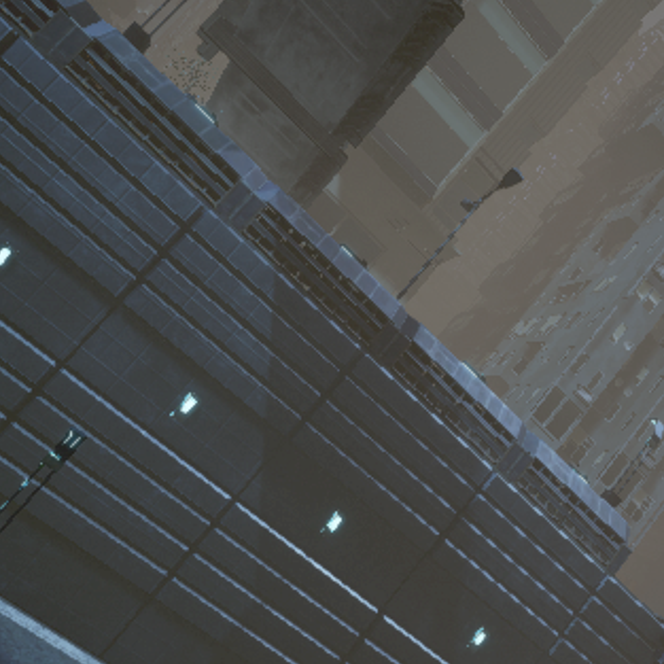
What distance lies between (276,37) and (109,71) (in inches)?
227

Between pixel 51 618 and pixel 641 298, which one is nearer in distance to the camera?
pixel 51 618

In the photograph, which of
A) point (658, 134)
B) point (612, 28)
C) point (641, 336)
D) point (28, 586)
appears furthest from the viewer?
point (658, 134)

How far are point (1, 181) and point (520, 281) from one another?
43225mm

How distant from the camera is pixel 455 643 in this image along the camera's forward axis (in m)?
21.3

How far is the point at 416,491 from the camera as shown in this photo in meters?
21.2

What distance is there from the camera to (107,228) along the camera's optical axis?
20.1 m

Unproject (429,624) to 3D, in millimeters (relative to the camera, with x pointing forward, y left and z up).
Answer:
(21228, -3241, -9787)

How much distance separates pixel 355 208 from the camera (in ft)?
137

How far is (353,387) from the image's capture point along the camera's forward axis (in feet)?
69.1

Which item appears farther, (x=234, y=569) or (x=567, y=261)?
(x=567, y=261)

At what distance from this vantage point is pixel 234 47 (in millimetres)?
24646

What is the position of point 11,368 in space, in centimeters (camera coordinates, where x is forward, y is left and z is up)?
(1938, 841, -114)

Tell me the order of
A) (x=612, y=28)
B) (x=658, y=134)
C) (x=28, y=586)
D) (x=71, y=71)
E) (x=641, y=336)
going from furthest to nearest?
(x=658, y=134) → (x=612, y=28) → (x=641, y=336) → (x=71, y=71) → (x=28, y=586)

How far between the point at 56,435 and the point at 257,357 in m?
5.85

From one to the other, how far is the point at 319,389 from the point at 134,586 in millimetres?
7871

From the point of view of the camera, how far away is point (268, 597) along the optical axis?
2011 cm

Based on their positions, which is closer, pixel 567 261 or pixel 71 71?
pixel 71 71

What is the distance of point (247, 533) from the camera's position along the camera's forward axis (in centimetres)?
2015

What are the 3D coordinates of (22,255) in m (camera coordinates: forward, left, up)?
(19.82, 8.08, 1.81)

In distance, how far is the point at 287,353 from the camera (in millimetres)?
20757

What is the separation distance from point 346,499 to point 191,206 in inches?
381

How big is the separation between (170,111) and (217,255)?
13.7 ft
